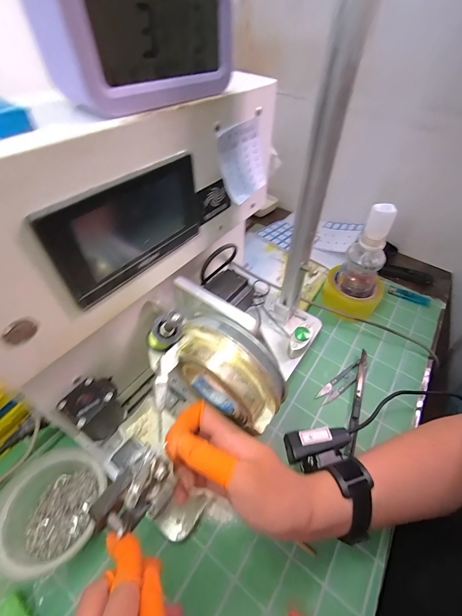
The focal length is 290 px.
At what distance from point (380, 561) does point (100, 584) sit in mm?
271

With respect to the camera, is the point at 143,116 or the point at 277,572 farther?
the point at 277,572

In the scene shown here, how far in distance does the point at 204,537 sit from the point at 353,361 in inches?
11.93

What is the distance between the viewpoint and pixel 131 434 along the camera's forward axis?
361 mm

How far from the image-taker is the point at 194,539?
33.2 cm

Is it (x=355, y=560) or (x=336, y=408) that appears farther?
(x=336, y=408)

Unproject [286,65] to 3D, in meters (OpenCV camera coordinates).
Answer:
(0.130, -0.552, 0.597)

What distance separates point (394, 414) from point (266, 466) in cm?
25.1

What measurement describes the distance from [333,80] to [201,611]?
49.6cm

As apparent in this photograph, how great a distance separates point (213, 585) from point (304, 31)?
2.723ft

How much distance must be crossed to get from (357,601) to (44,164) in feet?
1.501

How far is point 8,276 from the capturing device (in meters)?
0.189

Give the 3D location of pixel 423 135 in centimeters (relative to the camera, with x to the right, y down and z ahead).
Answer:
(34.6, -30.8, 45.7)

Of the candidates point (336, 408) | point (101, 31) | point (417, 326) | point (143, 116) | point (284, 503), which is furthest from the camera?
point (417, 326)

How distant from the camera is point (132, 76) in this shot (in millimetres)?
190

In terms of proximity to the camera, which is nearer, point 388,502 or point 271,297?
point 388,502

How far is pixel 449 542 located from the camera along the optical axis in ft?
1.122

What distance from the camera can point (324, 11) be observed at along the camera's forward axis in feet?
1.373

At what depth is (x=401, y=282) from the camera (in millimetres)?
557

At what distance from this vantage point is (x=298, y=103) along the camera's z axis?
563 millimetres

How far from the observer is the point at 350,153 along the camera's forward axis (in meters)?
0.550

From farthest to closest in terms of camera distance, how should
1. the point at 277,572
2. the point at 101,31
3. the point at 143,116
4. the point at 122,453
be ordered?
1. the point at 277,572
2. the point at 122,453
3. the point at 143,116
4. the point at 101,31

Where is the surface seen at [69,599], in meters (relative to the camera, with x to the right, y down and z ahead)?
(-0.148, 0.273, 0.308)
